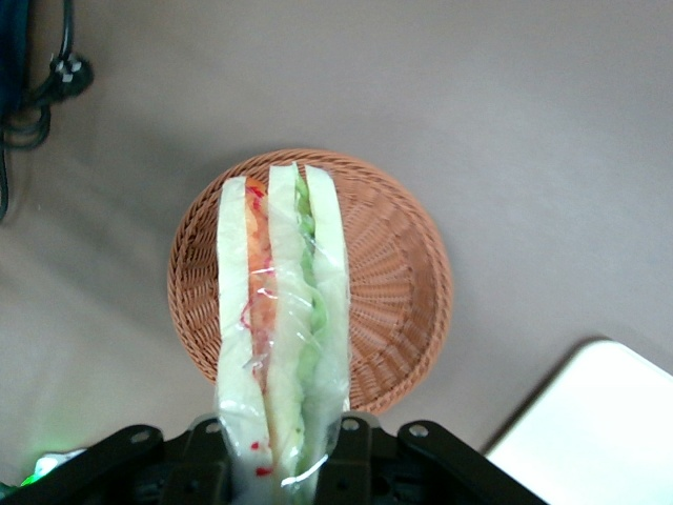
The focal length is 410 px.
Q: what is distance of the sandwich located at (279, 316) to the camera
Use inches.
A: Somewhere near 5.1 inches.
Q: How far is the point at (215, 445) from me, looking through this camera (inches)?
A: 4.2 inches or so.
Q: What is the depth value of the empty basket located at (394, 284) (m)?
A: About 0.442 meters from the camera.
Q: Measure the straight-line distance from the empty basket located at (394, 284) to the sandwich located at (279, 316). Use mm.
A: 321 millimeters
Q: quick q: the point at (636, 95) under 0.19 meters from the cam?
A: Nope.
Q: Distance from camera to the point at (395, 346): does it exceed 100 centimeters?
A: Nope.
